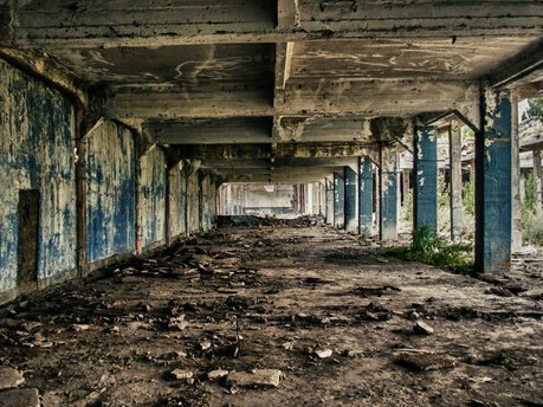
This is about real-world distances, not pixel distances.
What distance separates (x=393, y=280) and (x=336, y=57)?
405cm

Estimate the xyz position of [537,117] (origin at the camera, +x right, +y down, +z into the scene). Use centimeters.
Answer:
(1385, -448, 2659)

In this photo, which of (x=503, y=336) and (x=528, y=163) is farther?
(x=528, y=163)

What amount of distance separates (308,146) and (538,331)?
13459mm

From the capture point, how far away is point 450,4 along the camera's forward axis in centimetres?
523

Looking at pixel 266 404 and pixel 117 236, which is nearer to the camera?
pixel 266 404

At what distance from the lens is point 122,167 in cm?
1211

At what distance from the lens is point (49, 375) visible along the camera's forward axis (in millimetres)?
3971

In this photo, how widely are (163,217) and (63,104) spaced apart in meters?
8.54

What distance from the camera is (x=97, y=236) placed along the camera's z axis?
1028cm

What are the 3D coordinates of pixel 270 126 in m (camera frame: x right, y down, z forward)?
(-0.04, -2.02, 12.97)

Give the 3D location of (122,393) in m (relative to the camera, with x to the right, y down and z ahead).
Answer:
(-1.08, 1.37, 3.60)

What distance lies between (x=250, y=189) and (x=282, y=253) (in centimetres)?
5269

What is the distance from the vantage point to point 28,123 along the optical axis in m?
7.30

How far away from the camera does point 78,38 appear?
524 centimetres

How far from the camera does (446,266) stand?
10835 mm

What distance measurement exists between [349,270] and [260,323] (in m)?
5.18

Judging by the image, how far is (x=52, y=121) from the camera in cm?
816

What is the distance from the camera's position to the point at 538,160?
22726 millimetres

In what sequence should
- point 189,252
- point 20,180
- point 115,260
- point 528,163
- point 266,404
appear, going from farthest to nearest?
point 528,163 → point 189,252 → point 115,260 → point 20,180 → point 266,404

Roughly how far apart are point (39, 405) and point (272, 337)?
2.41 m

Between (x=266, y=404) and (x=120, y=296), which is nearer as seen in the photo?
(x=266, y=404)

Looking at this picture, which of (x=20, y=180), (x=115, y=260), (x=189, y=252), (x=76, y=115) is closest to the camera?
(x=20, y=180)
